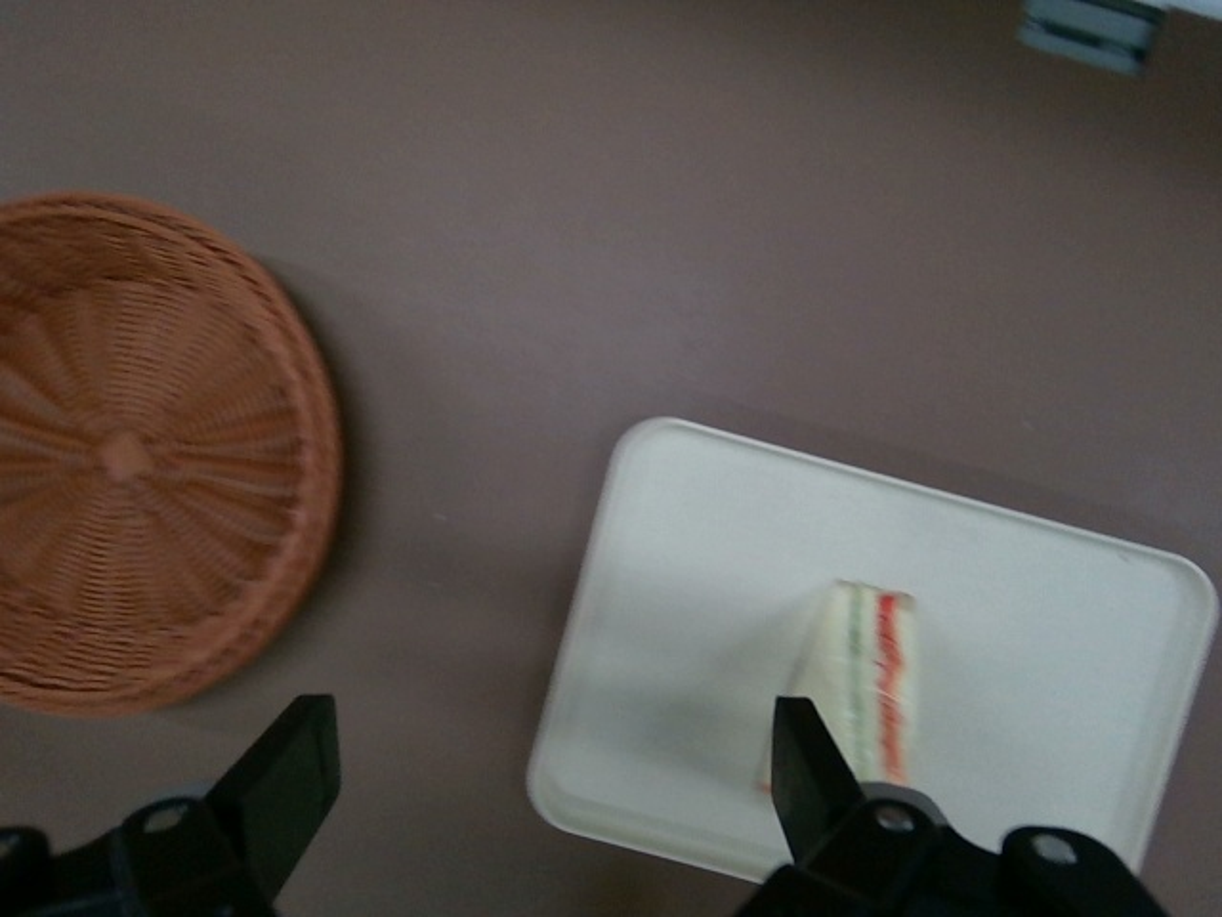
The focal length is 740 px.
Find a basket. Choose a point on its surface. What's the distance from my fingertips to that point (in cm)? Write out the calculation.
Where the fingertips would meet: pixel (561, 705), depth ≈ 16.3 cm
Basket: pixel (172, 428), depth ≈ 44.9 cm
Forward = object depth − fingertip depth = 44.9 − 16.3 = 28.6 cm
Right of the fingertips ≈ -25.8 cm
Down from the fingertips ≈ -7.6 cm
Distance = √(forward² + right² + down²) = √(28.6² + (-25.8)² + (-7.6)²) = 39.3 cm
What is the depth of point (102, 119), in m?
0.456
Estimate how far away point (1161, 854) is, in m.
0.460
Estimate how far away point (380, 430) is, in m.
0.460
